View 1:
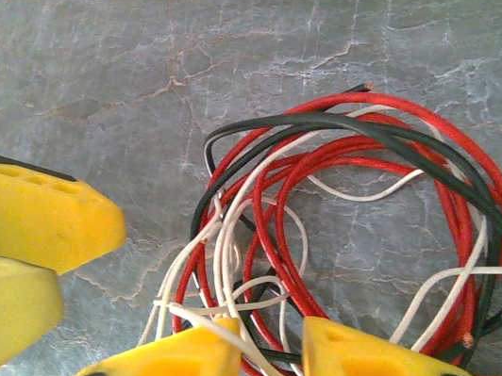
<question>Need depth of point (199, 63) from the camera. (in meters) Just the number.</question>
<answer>0.203</answer>
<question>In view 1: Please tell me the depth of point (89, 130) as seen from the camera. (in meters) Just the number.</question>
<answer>0.251</answer>
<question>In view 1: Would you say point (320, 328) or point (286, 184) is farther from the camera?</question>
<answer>point (286, 184)</answer>
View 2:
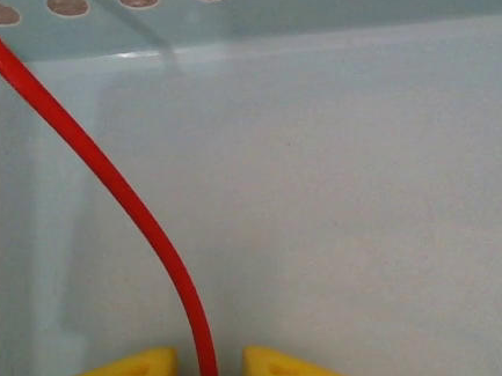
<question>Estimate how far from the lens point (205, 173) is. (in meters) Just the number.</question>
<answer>0.105</answer>
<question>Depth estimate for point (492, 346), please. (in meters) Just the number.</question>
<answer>0.099</answer>
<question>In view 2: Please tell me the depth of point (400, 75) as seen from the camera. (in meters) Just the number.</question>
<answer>0.108</answer>
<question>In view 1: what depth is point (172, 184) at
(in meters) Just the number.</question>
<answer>0.198</answer>
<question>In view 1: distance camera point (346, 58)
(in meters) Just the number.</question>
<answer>0.153</answer>
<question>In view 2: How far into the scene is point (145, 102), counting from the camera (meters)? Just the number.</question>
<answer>0.107</answer>
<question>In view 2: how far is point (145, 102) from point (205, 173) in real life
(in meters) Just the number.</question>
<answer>0.023</answer>
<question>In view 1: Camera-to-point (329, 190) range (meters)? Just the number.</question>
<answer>0.146</answer>
